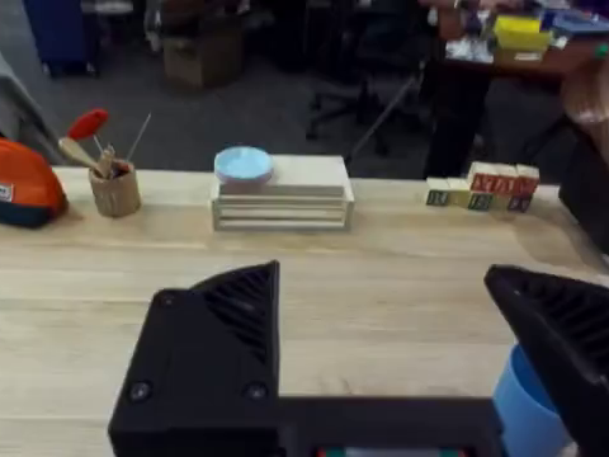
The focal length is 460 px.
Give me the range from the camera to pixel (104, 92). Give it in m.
2.95 meters.
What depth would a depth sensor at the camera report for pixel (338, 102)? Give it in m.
3.01 meters.
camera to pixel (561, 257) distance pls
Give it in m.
0.63 meters.
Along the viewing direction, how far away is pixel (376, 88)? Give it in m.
3.12 meters.
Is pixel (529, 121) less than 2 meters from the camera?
No.
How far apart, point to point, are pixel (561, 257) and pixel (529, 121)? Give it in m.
2.60 meters.
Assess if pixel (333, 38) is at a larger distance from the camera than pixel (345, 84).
No.
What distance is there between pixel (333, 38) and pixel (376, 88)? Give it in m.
0.51 meters.
